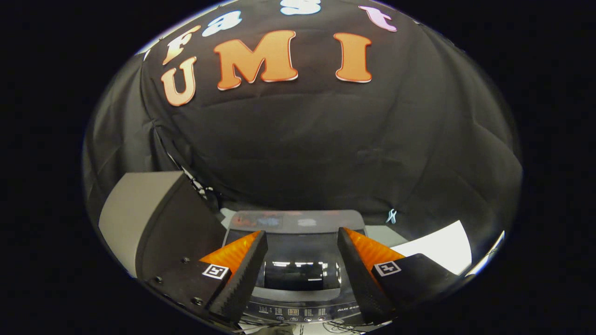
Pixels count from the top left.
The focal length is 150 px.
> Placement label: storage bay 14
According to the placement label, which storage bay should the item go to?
Storage bay 14.
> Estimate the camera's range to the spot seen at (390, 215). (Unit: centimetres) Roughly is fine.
about 93 cm
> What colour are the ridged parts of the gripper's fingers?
Orange.
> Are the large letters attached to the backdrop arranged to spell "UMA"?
No, they spell "UMI".
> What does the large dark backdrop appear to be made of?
It appears to be made of fabric.
